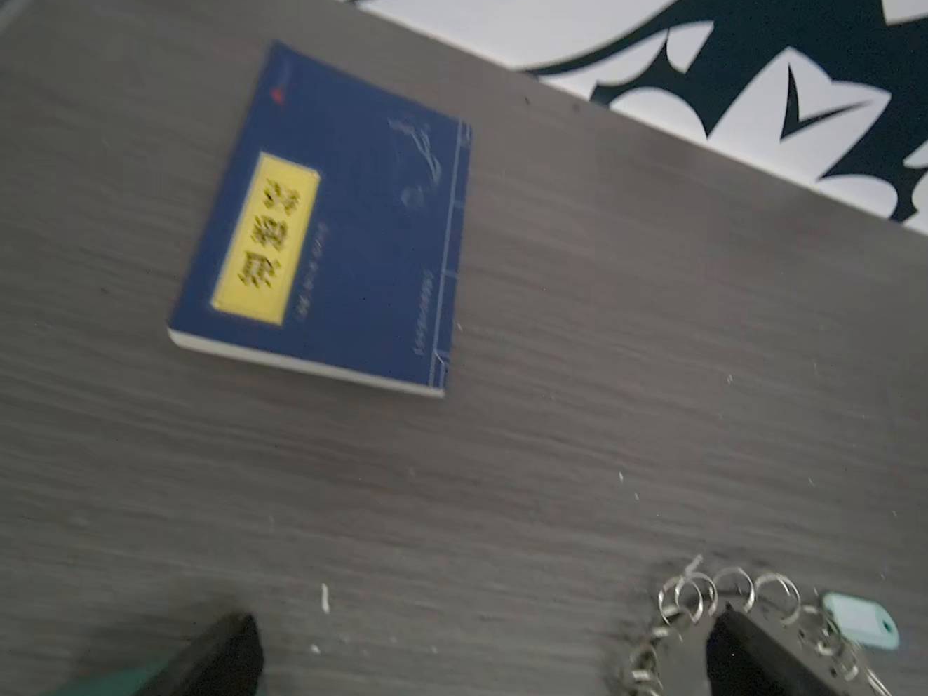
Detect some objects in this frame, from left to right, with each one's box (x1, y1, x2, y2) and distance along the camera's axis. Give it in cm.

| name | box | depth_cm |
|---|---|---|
| blue book | [169, 43, 472, 396] | 25.3 |
| light blue key tag | [821, 592, 900, 650] | 26.9 |

